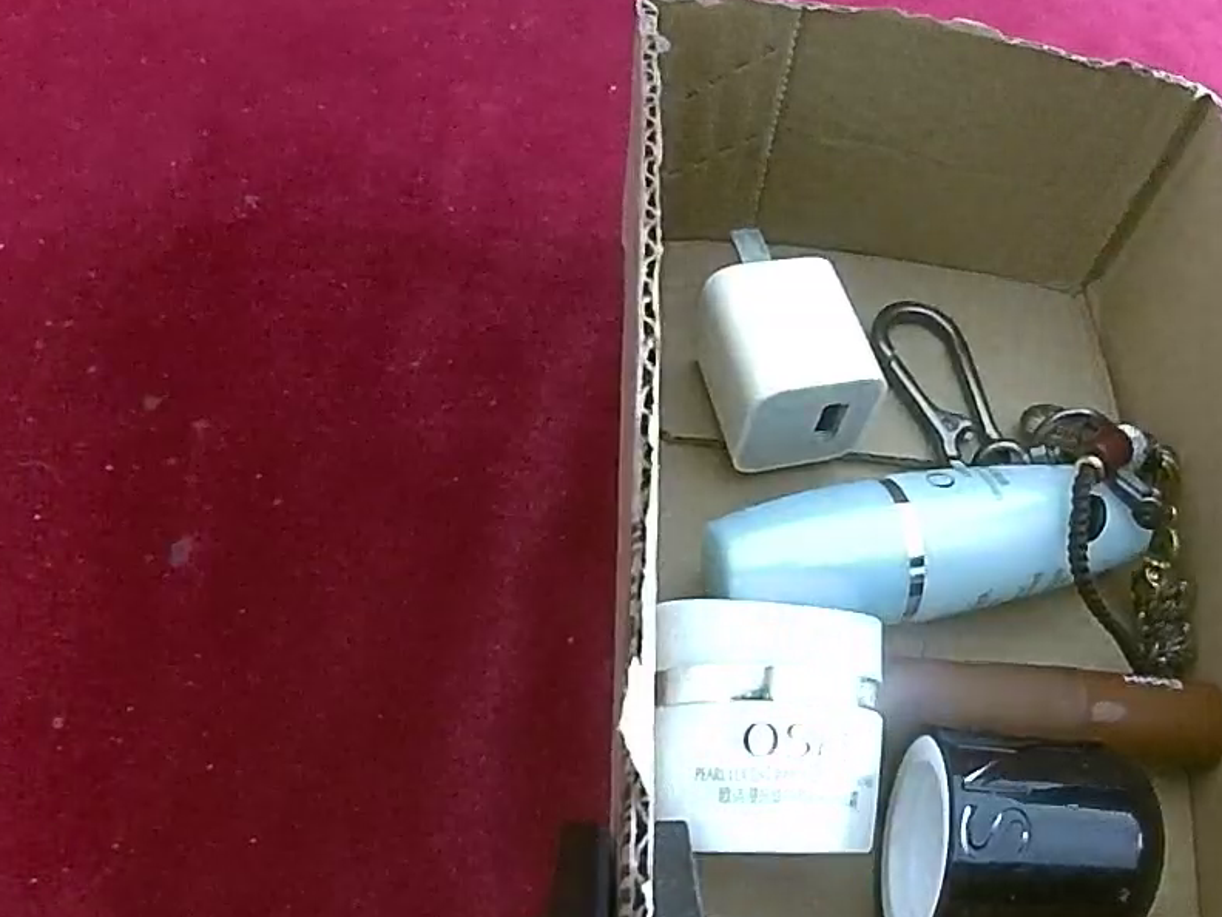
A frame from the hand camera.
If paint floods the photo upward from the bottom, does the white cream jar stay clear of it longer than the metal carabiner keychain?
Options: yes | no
no
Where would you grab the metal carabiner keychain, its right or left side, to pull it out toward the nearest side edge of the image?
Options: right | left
right
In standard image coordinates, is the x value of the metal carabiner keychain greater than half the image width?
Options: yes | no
yes
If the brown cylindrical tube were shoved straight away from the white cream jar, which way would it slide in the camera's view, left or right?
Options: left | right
right
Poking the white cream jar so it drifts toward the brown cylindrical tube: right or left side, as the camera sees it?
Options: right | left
left
